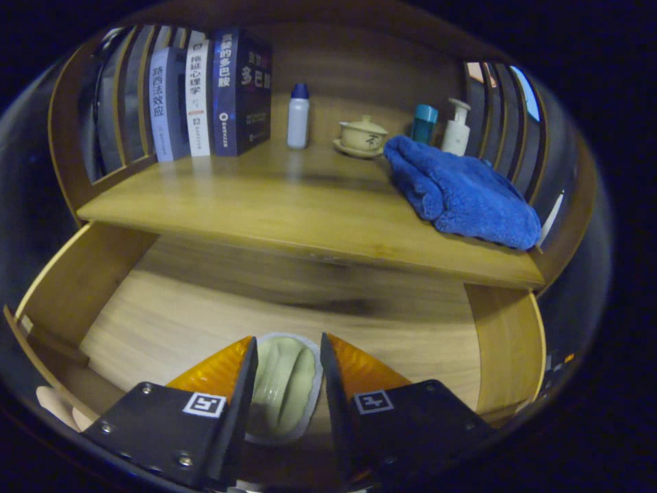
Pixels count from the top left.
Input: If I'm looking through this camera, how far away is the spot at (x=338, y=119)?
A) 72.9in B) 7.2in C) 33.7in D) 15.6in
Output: D
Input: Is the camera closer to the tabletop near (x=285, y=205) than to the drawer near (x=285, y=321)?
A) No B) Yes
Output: B
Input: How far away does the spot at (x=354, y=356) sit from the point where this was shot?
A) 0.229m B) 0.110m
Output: B
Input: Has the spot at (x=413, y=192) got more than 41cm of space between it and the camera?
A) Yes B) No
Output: B
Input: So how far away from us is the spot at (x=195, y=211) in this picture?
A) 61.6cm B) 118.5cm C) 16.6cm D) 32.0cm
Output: C
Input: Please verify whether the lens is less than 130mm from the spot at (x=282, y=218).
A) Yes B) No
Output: B
